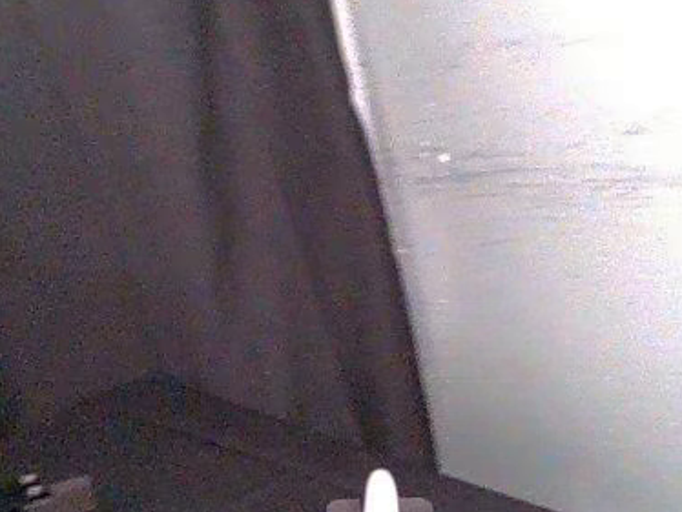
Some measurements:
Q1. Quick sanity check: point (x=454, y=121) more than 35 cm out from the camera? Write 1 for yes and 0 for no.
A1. 1

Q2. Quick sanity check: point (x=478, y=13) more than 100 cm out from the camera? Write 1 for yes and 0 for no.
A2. 0

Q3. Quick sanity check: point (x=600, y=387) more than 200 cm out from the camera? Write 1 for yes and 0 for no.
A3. 0

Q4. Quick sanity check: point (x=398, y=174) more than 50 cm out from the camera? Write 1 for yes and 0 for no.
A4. 1

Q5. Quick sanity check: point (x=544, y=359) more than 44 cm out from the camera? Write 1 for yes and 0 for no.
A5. 1

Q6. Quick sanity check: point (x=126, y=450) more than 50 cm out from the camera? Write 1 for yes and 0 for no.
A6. 1

